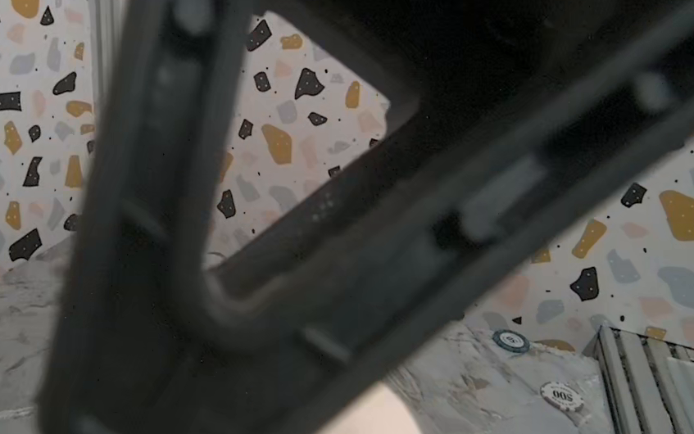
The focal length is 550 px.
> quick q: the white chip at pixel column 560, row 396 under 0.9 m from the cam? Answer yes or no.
yes
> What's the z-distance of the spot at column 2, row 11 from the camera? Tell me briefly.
About 0.603 m.
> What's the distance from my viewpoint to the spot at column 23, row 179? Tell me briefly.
The camera is 0.691 m from the spot at column 23, row 179.
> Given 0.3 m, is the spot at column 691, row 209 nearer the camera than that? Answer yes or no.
no
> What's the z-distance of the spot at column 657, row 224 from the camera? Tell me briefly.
Estimated at 0.711 m.
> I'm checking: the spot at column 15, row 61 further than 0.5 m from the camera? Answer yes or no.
yes
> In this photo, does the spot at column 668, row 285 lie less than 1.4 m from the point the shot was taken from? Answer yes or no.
yes
